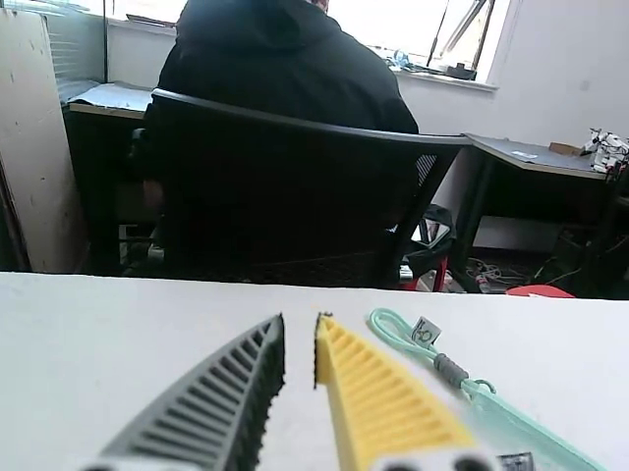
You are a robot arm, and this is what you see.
Determine the distance from the surface at x=301, y=239 to the black chair at x=296, y=187.
Answer: 11.7 centimetres
Could you check if the black chair at x=296, y=187 is closer to the camera than 200 centimetres? (Y/N)
Answer: Y
Report the depth value at the surface at x=588, y=37.
Answer: 240.7 centimetres
Which is nearest the camera out of the surface at x=497, y=190 and the surface at x=380, y=85?
Answer: the surface at x=380, y=85
Let me know the depth of the surface at x=269, y=19.
Answer: 77.6 centimetres
Between the surface at x=269, y=19 and the surface at x=211, y=261, what's the distance?
Answer: 44.9 centimetres
